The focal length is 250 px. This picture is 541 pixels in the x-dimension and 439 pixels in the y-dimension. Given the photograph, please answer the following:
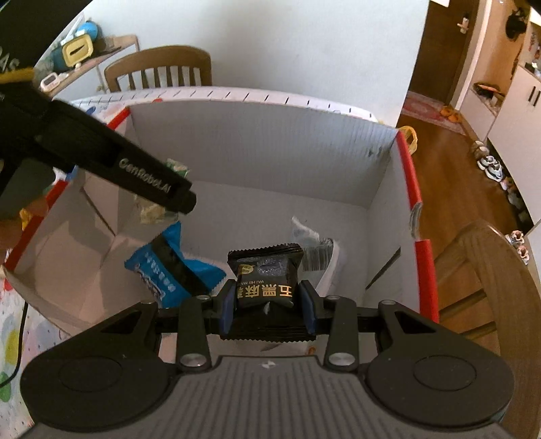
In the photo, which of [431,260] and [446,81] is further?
[446,81]

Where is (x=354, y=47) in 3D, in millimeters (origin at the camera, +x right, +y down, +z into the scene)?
(344, -709, 777)

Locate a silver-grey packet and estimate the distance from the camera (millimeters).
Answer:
(311, 243), 194 millimeters

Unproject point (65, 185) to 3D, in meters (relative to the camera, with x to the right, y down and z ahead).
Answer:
(-0.168, -0.034, 0.159)

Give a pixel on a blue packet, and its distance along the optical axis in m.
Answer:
(169, 267), 0.183 m

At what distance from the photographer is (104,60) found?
0.718m

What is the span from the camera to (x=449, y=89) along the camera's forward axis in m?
1.842

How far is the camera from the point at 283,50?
85.8 centimetres

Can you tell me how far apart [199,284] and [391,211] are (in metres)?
0.159

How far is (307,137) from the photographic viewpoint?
8.54 inches

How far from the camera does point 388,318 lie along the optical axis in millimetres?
74

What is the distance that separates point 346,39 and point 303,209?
2.991 ft

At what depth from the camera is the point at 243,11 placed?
28.79 inches

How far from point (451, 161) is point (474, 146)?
385 millimetres

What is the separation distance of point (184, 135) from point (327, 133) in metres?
0.142

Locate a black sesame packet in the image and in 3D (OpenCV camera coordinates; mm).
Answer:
[265,274], at (-1, 25, 131)

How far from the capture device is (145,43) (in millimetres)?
871

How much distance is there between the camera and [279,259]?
139 millimetres

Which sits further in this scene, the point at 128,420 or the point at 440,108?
the point at 440,108

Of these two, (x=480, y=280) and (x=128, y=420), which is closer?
(x=128, y=420)
